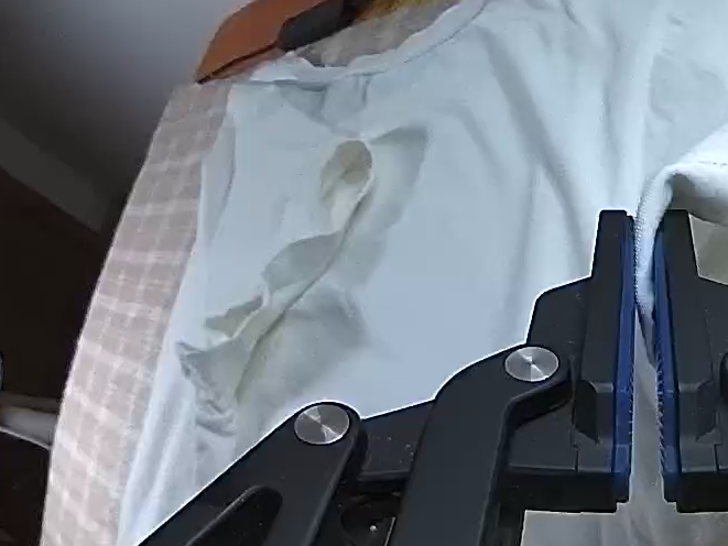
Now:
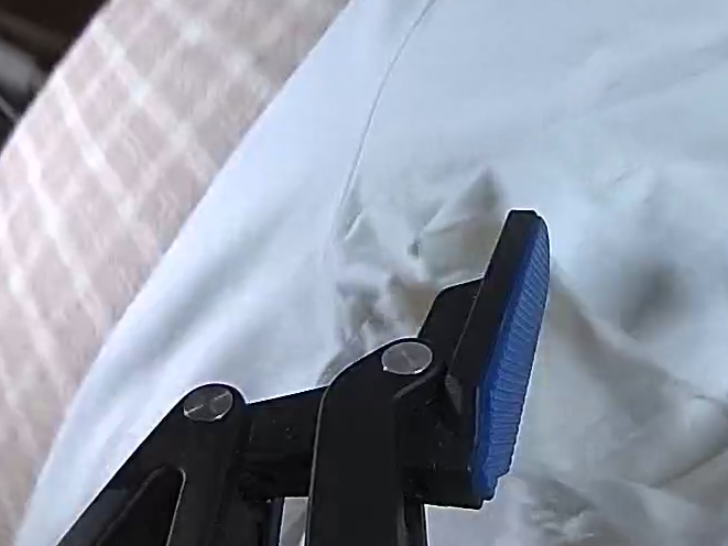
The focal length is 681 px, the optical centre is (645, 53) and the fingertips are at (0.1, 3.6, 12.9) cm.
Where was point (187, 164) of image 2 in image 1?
[145, 383]
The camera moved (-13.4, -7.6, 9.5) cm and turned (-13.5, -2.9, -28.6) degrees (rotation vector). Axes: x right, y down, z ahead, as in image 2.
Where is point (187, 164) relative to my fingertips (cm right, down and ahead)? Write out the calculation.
In image 1: (145, 383)
Lens distortion: noticeable, but triangulation still works here
Without the rotation = (145, 383) rotated by (13.5, 2.9, 28.6) degrees = (162, -42)
Disparity in y = -42 - 164 = -206 px
Pixels from centre = -42 - 53 = -95 px
Depth = (focal length · move down - pixels from centre · move ahead) / disparity = (681 · (-7.6) - (-95) · 9.5) / (-206) = (-5175.6 - (-902.5)) / (-206) = -4273.1 / (-206) = 20.7 cm
Right of the camera ≈ -16.9 cm
Down from the camera ≈ 4.1 cm
From the fingertips = (right, down, depth) - fingertips = (-16.9, 4.1, 20.7) - (0.1, 3.6, 12.9) = (-17.0, 0.5, 7.8) cm
Between the fingers? no
